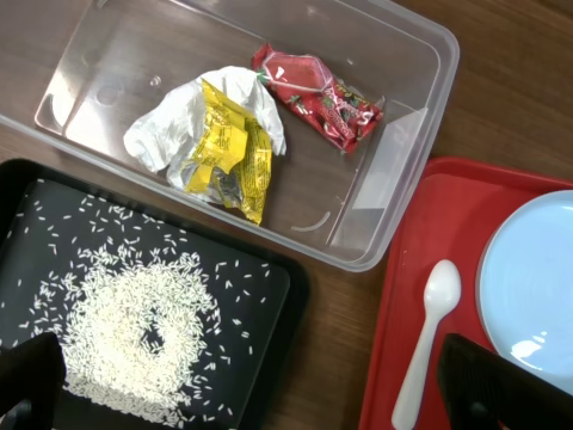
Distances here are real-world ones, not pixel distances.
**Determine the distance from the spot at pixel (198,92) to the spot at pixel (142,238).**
13.4 cm

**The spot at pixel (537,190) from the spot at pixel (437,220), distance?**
10.2 cm

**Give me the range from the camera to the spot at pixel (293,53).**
36.6 cm

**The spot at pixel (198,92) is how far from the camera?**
31.3 cm

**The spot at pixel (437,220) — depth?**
37.5 cm

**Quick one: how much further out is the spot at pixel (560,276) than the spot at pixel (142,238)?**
5.6 cm

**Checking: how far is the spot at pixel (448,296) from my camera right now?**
36.1 cm

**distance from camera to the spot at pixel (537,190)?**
38.6 cm

